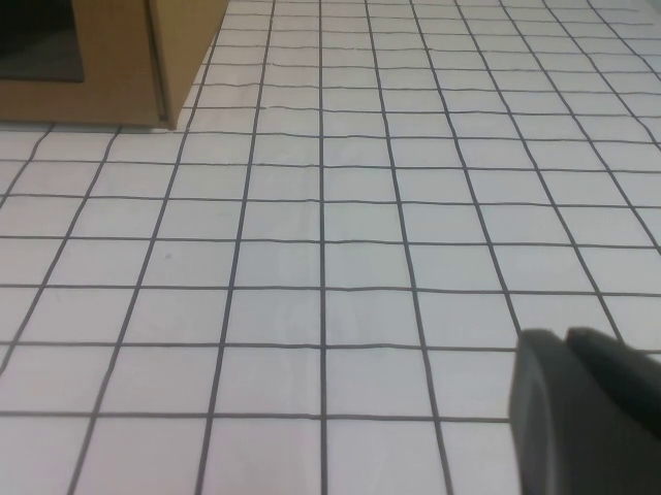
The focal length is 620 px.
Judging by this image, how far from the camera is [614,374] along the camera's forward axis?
9.7 centimetres

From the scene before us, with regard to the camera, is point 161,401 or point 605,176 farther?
point 605,176

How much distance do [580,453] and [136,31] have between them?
0.39 metres

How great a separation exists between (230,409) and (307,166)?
0.20 m

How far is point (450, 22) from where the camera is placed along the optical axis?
621 mm

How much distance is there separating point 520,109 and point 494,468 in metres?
0.32

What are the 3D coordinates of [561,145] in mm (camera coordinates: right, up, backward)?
(168, 77, -442)

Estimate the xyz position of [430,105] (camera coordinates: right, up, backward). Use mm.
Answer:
(83, 116, -485)

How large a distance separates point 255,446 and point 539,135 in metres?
0.32

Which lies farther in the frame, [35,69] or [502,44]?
[502,44]

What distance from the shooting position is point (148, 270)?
1.091 ft

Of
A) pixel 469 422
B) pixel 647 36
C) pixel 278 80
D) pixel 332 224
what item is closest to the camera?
pixel 469 422

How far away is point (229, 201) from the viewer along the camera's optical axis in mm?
383

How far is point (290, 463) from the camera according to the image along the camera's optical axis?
0.807ft

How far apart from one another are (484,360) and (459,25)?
0.43m

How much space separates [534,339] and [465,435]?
16.1 cm

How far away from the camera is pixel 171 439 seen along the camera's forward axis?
0.25 m

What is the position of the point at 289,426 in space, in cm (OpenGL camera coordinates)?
(-1.4, -7.1, -25.9)

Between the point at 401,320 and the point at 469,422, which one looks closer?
the point at 469,422

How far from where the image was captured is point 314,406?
0.875ft

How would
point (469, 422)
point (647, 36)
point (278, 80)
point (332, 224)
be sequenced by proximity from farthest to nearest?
point (647, 36) → point (278, 80) → point (332, 224) → point (469, 422)

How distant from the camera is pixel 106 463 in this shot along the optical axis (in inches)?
9.67

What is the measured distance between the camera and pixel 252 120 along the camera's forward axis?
462 mm
